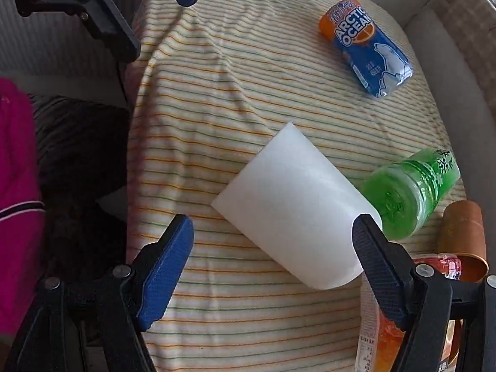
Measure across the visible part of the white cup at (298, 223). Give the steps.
True size ≈ 6.3 cm
Edges: (268, 255), (344, 176)
Size in the image = √((344 - 268)² + (255 - 176)²) = 110 px
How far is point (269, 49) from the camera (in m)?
0.274
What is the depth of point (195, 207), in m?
0.176
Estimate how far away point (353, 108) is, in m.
0.284
